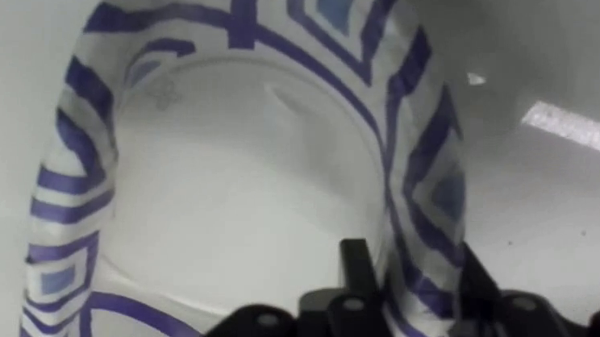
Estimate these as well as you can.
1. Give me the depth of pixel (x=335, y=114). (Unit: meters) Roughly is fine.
0.17 meters.
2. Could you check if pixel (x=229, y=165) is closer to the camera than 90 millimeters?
No.
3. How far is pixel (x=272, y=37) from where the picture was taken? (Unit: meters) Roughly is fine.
0.15 meters.
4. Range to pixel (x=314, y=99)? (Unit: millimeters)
171 millimeters.
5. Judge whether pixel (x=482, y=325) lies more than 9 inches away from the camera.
No.
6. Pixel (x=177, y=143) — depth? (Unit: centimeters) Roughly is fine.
18 centimeters.
